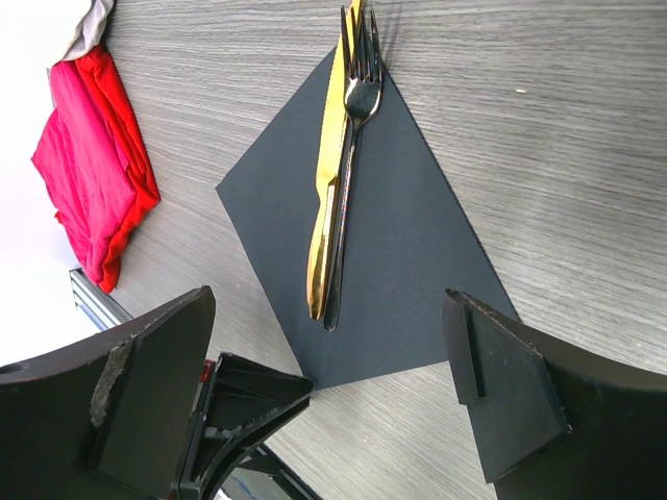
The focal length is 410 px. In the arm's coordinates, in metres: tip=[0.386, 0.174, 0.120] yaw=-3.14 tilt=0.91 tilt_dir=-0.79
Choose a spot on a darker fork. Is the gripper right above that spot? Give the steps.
Darker fork: pixel (355, 115)
Where the gripper would land: (456, 244)
Error right in the image ≈ -0.066 m
Error up in the image ≈ 0.068 m
Image right, in the arm's axes = (cos(yaw), sin(yaw)) = (cos(-3.14), sin(-3.14)) = (-1.000, -0.002)
Image up, in the arm's axes = (-sin(yaw), cos(yaw)) = (0.002, -1.000)
Move = error right × image right + error up × image up = -0.066 × (-1.000, -0.002) + 0.068 × (0.002, -1.000) = (0.066, -0.068) m
Target = tip + move = (0.386, 0.174) + (0.066, -0.068) = (0.452, 0.106) m
Length of the move = √(0.066² + (-0.068)²) = 0.095 m
Lined up (within 0.02 m)? 0.095 ≥ 0.02, so no
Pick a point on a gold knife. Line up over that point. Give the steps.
Gold knife: pixel (327, 188)
Where the gripper would land: (456, 244)
Error right in the image ≈ -0.091 m
Error up in the image ≈ 0.023 m
Image right, in the arm's axes = (cos(yaw), sin(yaw)) = (cos(-3.14), sin(-3.14)) = (-1.000, -0.002)
Image up, in the arm's axes = (-sin(yaw), cos(yaw)) = (0.002, -1.000)
Move = error right × image right + error up × image up = -0.091 × (-1.000, -0.002) + 0.023 × (0.002, -1.000) = (0.091, -0.023) m
Target = tip + move = (0.386, 0.174) + (0.091, -0.023) = (0.477, 0.151) m
Length of the move = √(0.091² + (-0.023)²) = 0.094 m
Already lined up (within 0.02 m)? 0.094 ≥ 0.02, so no
